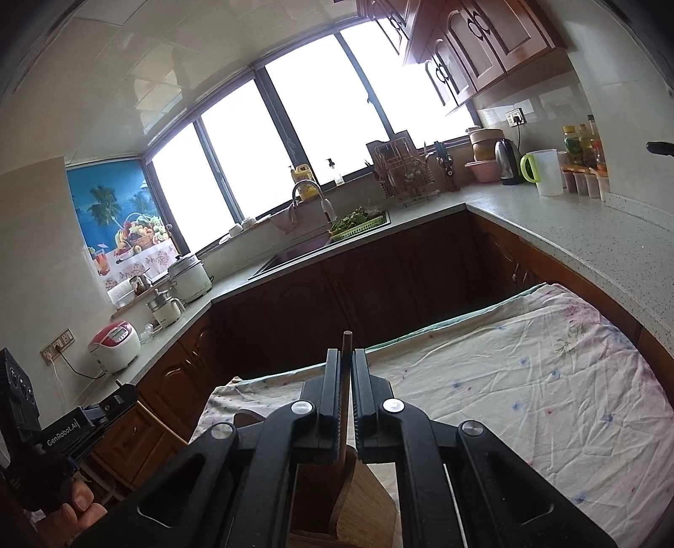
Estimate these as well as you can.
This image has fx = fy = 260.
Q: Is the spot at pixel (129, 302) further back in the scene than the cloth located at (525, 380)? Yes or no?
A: Yes.
